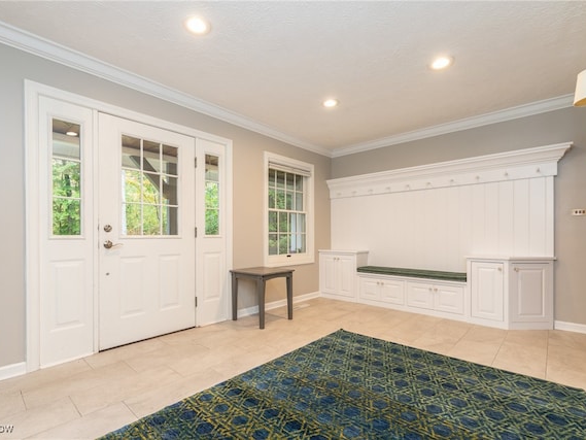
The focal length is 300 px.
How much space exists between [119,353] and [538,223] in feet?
16.0

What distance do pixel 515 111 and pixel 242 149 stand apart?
3.59m

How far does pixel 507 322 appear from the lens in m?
3.62

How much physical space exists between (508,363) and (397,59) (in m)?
2.87

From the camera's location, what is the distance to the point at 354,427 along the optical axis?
1.78 metres

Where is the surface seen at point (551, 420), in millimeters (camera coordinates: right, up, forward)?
(1545, -1202, 1864)

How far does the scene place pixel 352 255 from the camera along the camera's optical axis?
511 cm

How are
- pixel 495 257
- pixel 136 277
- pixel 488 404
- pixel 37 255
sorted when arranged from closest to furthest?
pixel 488 404 → pixel 37 255 → pixel 136 277 → pixel 495 257

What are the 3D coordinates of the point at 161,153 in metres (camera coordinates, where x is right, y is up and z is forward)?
(-1.47, 0.75, 3.37)

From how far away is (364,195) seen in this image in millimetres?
5394

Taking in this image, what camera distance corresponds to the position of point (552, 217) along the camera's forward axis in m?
3.72

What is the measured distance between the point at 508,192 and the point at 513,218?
35 cm

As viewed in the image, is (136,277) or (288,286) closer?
(136,277)

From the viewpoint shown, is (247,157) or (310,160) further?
(310,160)

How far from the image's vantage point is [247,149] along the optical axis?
430 centimetres

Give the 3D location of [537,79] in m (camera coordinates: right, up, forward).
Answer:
(2.55, 1.46, 3.25)

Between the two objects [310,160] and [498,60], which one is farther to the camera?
[310,160]

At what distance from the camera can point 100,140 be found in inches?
113

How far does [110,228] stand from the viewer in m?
2.91

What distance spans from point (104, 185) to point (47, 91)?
889mm

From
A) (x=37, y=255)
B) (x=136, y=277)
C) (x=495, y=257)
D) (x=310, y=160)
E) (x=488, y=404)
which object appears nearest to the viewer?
(x=488, y=404)

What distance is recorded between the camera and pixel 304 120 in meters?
4.31

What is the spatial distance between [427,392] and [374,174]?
360cm
